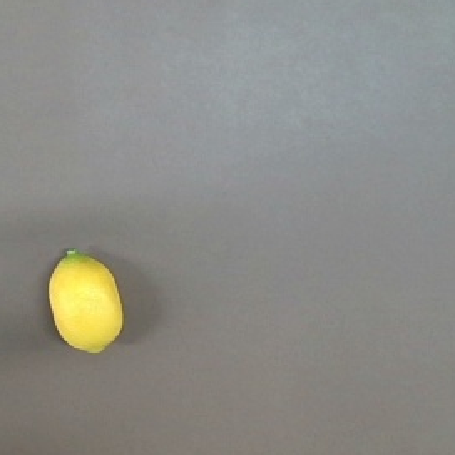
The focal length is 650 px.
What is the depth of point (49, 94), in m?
0.577
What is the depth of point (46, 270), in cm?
60.3
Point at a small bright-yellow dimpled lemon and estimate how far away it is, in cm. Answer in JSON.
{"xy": [82, 290], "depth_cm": 54.9}
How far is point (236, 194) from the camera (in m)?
0.585
